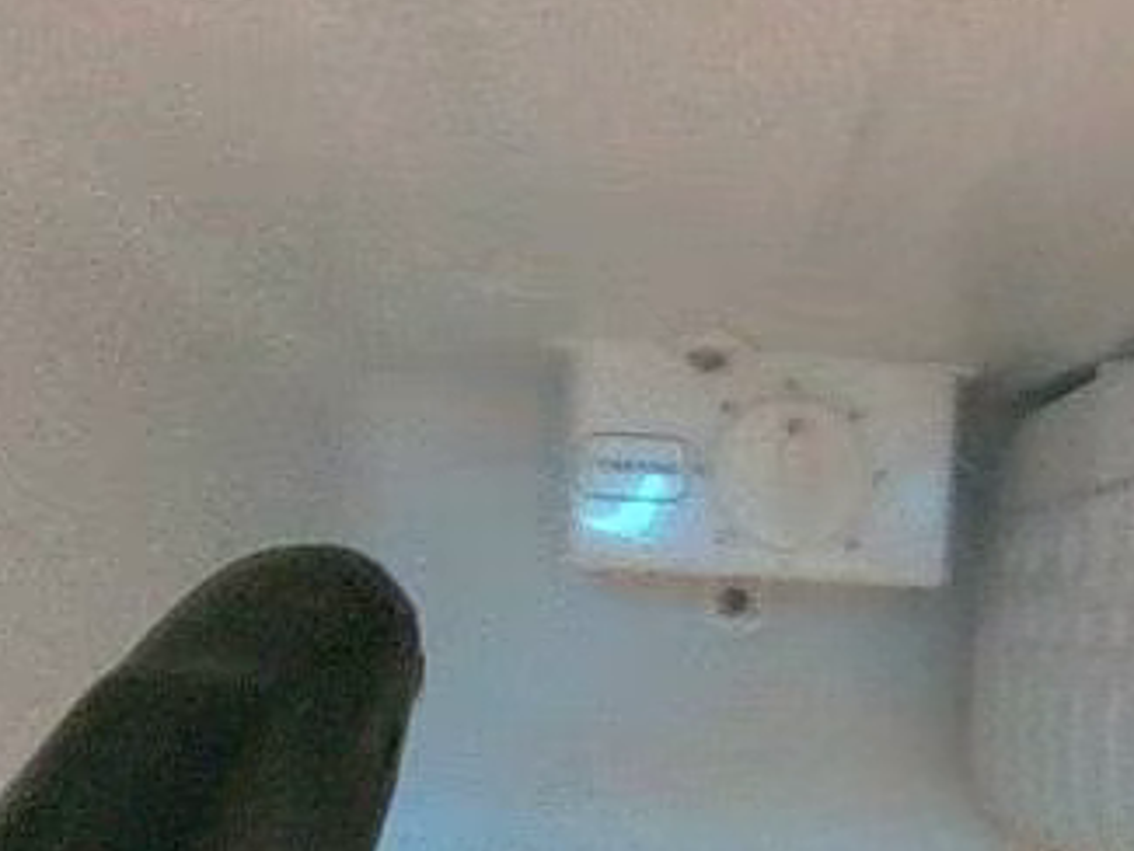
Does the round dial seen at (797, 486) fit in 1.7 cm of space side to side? No.
